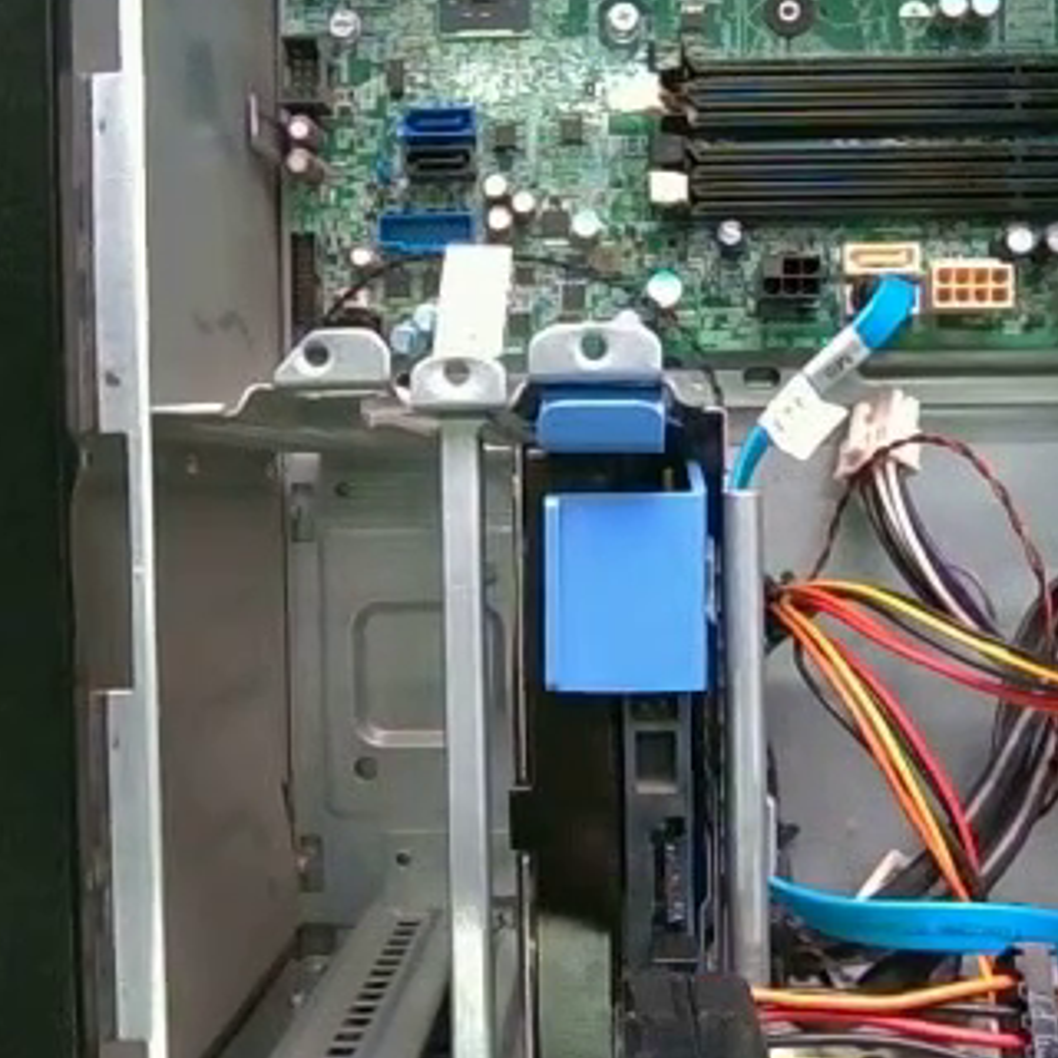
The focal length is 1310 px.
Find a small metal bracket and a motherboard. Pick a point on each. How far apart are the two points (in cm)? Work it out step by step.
Small metal bracket: at (338, 358), depth ≈ 16.9 cm
Motherboard: at (715, 11), depth ≈ 30.6 cm
Offset in the image plane ≈ 11.6 cm
Depth offset = 30.6 - 16.9 = 13.7 cm
Distance = √(offset in the image plane² + depth offset²) = √(11.6² + 13.7²) = 18.0 cm
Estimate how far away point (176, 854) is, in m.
0.229
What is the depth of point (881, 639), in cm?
25.4
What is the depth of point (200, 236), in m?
0.260
